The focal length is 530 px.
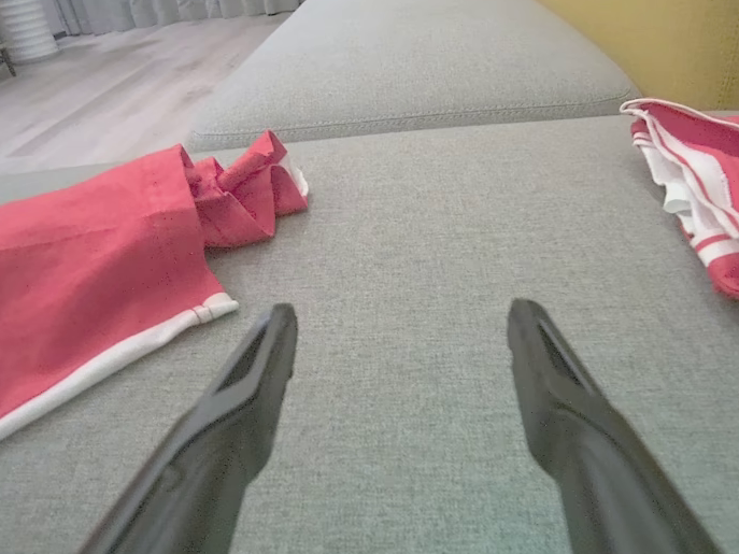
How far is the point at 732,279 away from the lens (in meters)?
0.20

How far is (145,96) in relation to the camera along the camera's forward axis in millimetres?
2103

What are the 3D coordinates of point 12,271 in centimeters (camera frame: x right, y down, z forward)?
(-14.7, -0.2, 22.2)

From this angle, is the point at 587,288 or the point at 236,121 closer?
the point at 587,288

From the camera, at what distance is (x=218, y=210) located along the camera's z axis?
10.66 inches

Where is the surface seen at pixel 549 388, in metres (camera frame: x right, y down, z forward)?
(0.028, 0.018, 0.082)

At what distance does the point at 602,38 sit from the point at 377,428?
0.81m

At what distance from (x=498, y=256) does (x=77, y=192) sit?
7.84 inches

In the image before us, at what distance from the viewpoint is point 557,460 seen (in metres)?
0.08

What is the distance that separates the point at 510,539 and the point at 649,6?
2.261 feet

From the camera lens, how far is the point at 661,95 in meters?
0.61

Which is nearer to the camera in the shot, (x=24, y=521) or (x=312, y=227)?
(x=24, y=521)

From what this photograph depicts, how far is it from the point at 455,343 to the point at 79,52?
3658mm

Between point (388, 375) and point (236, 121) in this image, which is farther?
point (236, 121)

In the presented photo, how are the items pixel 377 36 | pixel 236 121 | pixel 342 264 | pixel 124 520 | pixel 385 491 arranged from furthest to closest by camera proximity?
pixel 377 36, pixel 236 121, pixel 342 264, pixel 385 491, pixel 124 520

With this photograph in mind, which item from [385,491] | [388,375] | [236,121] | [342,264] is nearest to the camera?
[385,491]

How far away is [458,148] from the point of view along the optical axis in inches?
14.81

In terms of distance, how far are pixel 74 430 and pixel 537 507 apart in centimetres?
16.7

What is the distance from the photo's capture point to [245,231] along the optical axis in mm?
278

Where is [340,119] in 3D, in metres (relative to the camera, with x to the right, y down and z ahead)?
(-0.032, -0.178, 0.601)

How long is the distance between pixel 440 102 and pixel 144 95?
1.90 meters

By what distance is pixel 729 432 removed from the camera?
0.553ft

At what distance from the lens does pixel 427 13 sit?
2.884 ft
